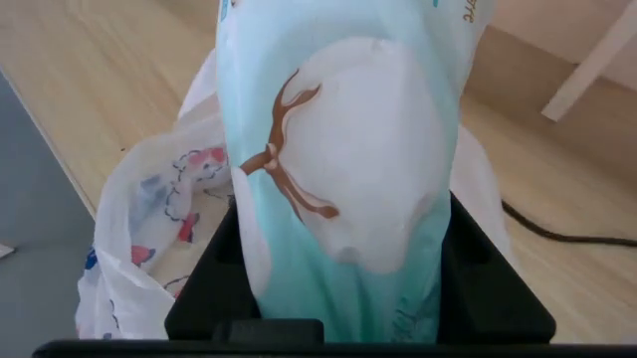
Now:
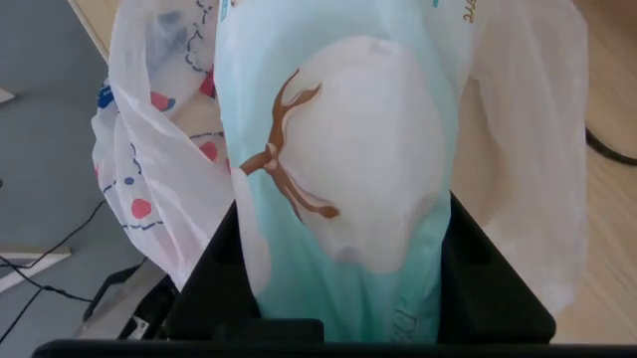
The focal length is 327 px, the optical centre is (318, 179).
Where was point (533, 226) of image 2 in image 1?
hidden
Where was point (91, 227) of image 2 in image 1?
out of view
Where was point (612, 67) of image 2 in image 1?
[533, 155]
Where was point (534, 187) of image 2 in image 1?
hidden
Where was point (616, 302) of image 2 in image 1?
out of view
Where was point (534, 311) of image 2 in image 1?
on the gripper
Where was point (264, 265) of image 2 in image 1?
moved
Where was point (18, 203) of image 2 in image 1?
out of view
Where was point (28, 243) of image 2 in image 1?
out of view
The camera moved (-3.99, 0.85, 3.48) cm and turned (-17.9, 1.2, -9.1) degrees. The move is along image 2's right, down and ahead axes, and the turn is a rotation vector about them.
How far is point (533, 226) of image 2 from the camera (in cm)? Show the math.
Same point in image 1: hidden, so can't triangulate
Estimated depth ≈ 19.6 cm
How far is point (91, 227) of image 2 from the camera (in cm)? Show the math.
Same point in image 1: out of view, so can't triangulate
Estimated depth ≈ 107.6 cm
